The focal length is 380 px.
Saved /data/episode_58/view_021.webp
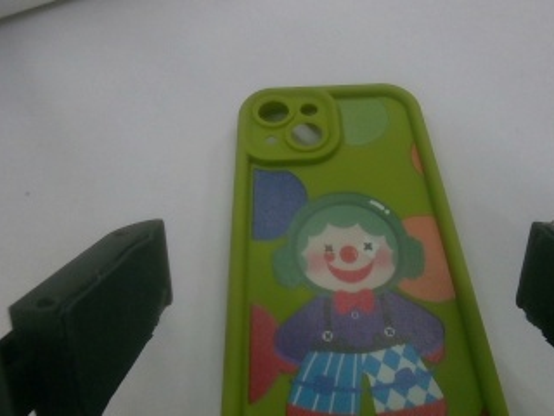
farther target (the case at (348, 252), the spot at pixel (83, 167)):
The spot at pixel (83, 167)
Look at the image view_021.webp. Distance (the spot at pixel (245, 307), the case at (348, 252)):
1.5 in
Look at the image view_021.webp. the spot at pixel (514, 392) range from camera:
4.2 in
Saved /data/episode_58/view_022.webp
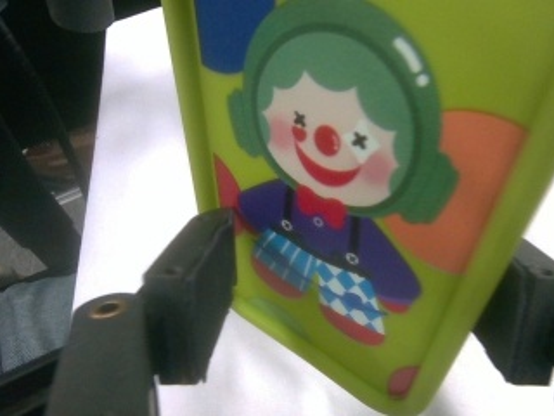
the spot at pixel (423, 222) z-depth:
2.4 in
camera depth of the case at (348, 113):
2.5 in
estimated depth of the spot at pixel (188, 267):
2.7 in
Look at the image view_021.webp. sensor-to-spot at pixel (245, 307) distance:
4.5 in
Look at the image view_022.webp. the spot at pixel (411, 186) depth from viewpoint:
2.4 in
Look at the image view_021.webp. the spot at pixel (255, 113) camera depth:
6.1 in
